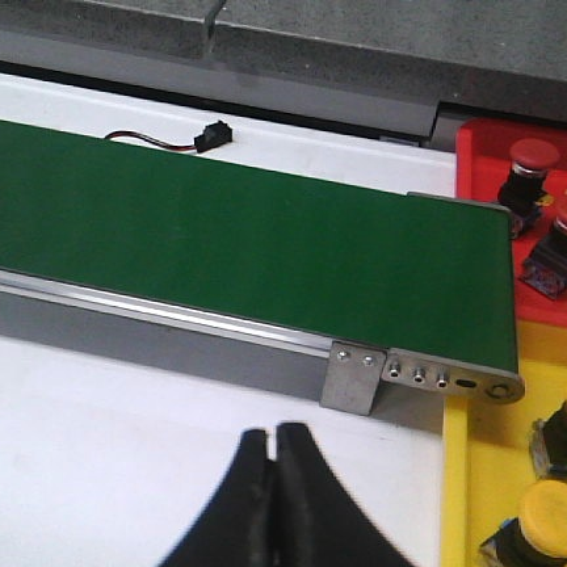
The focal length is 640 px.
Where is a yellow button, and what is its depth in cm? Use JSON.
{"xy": [557, 519], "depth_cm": 31.0}
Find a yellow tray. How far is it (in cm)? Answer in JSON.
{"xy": [487, 446], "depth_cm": 42.1}
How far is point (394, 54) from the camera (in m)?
0.578
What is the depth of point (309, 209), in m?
0.465
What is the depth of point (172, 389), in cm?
44.1
